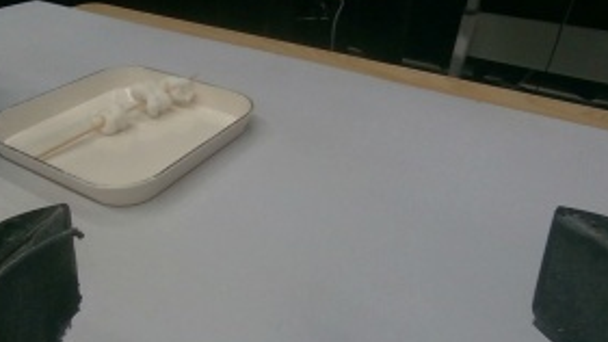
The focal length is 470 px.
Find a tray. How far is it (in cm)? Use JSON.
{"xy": [117, 167], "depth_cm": 30.6}
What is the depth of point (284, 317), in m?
0.211
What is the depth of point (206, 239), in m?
0.254
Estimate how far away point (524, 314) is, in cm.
21.3
